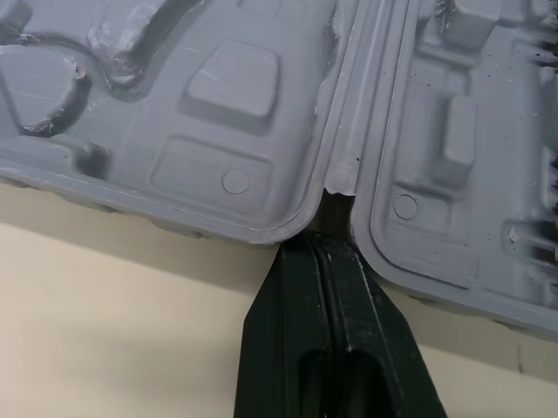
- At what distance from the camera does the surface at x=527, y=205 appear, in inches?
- Estimated at 4.2 inches.
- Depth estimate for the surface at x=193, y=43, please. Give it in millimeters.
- I'd say 113 millimeters.
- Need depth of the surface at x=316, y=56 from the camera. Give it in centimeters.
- The camera is 11.7 centimeters from the surface at x=316, y=56.
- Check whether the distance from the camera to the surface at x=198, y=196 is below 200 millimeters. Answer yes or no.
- yes
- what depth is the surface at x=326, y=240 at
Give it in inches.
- I'd say 3.4 inches.
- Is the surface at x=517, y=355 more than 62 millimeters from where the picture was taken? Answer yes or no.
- yes
